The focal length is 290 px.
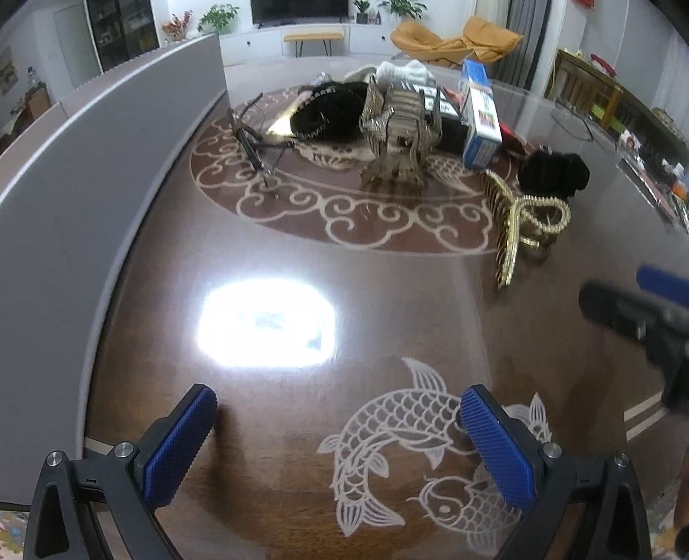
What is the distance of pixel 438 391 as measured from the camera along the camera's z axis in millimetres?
115

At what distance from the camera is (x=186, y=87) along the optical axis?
210mm

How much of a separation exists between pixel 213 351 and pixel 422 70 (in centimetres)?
34.9

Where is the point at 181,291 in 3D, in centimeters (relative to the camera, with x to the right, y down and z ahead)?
(-8.8, 0.5, 14.0)

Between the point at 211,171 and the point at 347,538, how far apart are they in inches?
9.72

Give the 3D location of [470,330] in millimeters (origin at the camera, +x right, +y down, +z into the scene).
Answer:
(62, 24, 132)

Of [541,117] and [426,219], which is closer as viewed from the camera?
[426,219]

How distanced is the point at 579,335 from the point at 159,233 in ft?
0.904

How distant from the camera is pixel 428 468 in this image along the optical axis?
9.6 centimetres

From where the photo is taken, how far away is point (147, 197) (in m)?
0.175

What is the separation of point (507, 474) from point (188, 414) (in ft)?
0.341

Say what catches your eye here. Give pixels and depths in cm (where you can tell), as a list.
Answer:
- koi inlay (418, 408): 11.1 cm
- bright lamp glare (266, 324): 13.1 cm
- long grey curved panel (60, 179)

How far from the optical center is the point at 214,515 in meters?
0.080

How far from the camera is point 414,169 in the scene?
0.179m

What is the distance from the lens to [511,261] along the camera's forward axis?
13.6 cm

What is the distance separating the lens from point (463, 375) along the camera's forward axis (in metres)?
0.119

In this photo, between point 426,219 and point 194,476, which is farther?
point 426,219
